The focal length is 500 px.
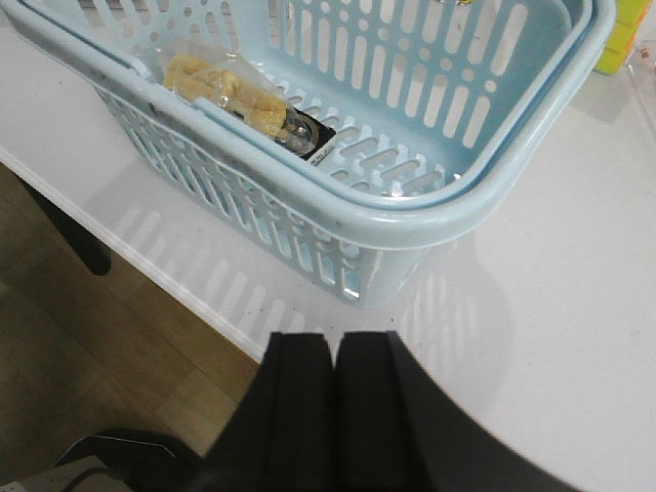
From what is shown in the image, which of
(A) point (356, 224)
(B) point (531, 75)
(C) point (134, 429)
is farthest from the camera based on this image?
(C) point (134, 429)

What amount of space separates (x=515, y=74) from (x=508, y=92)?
0.015 metres

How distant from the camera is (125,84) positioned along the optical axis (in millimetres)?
244

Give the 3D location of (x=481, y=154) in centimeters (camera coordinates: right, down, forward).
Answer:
(6.9, -3.5, 22.2)

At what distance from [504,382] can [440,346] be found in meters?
0.049

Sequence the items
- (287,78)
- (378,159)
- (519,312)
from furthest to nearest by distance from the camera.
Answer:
(287,78)
(378,159)
(519,312)

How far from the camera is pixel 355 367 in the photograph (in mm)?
100

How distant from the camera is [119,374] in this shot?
1199 millimetres

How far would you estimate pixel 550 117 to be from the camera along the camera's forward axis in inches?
9.40

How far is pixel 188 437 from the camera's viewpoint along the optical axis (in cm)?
112.9

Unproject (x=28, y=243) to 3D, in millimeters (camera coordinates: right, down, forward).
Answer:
(-800, 25, 1374)

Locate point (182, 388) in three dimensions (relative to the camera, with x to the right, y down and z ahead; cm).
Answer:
(-33.0, 36.1, 118.2)

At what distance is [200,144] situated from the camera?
0.238 m

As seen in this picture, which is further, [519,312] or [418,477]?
[519,312]

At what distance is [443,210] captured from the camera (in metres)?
0.208

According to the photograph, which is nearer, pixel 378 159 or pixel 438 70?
pixel 438 70

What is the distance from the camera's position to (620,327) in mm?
376

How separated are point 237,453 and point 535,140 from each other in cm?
20.5

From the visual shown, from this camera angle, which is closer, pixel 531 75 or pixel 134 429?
pixel 531 75

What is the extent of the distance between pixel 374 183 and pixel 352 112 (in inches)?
3.28

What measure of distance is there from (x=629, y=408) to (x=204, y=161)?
330mm

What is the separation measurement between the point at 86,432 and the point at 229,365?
33.7 centimetres

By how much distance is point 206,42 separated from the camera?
44.7 centimetres
